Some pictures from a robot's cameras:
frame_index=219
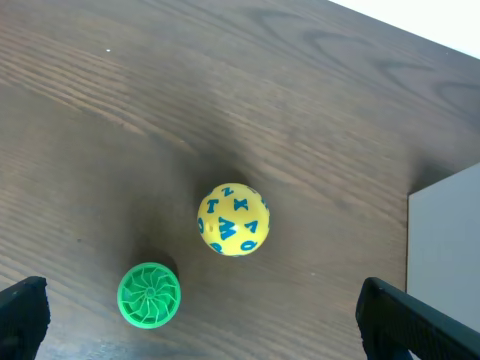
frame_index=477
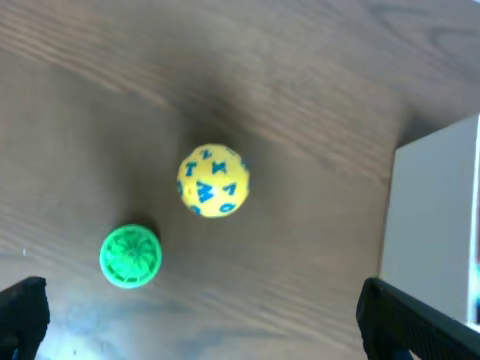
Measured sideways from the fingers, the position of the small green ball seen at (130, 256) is 5.6 cm to the left.
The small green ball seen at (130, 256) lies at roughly 27.0 cm from the camera.
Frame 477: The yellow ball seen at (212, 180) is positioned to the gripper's right.
